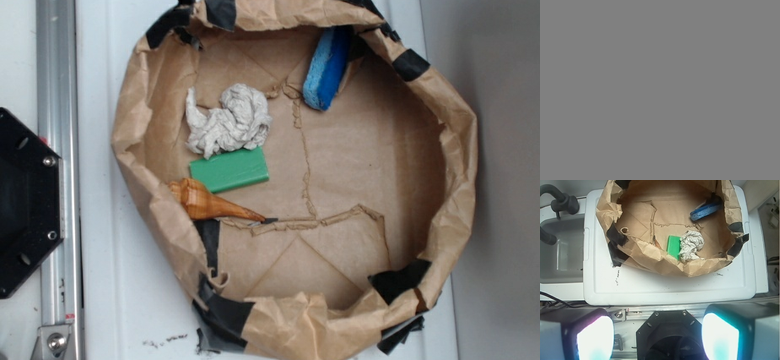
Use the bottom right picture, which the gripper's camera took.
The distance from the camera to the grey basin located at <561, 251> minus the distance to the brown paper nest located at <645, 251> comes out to 12 cm.
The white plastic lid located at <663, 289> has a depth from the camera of 29 cm.
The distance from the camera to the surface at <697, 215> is 27 cm.
